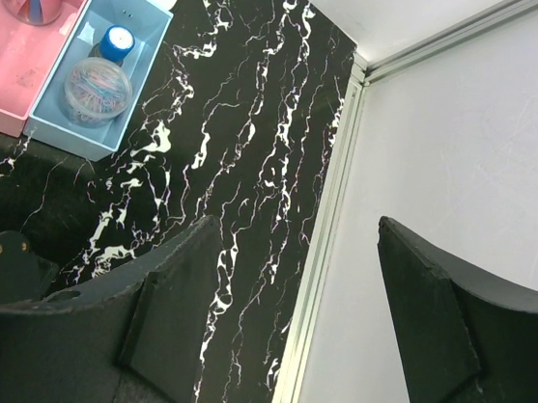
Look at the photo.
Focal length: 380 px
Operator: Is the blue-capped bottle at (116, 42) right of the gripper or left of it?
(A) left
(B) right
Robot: A
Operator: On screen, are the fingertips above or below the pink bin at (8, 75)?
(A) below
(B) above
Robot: A
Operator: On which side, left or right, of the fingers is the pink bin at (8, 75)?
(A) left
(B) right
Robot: A
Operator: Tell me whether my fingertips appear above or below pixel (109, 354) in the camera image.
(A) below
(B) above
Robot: B
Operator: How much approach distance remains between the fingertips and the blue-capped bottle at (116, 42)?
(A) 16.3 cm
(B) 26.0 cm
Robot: B
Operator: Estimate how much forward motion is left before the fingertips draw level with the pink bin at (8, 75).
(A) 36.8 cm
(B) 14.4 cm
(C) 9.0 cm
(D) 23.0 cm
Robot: D
